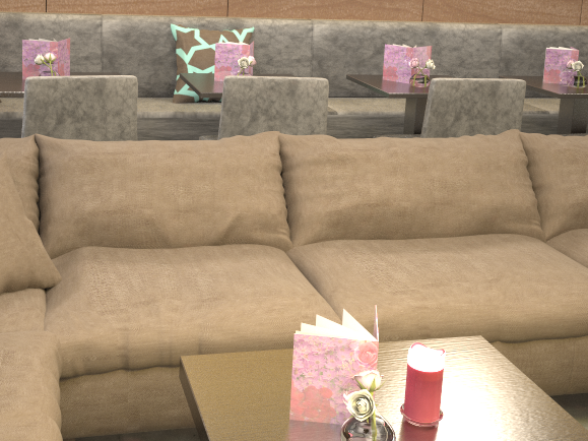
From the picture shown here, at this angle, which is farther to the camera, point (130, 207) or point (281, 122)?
point (281, 122)

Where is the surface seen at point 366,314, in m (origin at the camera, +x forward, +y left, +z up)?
(2.14, -0.17, -0.21)

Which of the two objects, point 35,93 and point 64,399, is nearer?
point 64,399

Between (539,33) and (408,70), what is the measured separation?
4.32 ft

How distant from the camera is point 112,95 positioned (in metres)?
2.98

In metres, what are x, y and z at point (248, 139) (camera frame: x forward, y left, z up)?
(2.60, 0.13, 0.23)

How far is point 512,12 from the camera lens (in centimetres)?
492

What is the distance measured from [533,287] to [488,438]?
83cm

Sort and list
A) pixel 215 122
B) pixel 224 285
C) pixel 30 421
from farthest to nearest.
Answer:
pixel 215 122 > pixel 224 285 > pixel 30 421

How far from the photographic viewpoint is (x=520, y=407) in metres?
1.71

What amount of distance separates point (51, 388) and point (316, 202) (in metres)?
1.03

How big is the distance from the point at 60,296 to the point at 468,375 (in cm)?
96

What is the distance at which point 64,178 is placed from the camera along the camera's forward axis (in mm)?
2371

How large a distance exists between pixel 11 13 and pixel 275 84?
163 centimetres

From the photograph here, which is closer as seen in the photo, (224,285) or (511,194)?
(224,285)

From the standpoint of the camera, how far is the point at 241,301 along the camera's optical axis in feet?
6.98

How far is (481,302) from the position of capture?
225 centimetres

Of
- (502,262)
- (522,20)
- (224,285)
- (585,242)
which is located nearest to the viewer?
(224,285)

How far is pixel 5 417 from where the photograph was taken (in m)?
1.59

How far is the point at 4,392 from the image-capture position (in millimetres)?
1664

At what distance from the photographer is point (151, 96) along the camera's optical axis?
14.2 ft

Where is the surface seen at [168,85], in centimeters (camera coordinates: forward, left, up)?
(433, 62, 65)

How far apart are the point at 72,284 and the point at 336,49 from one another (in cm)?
265
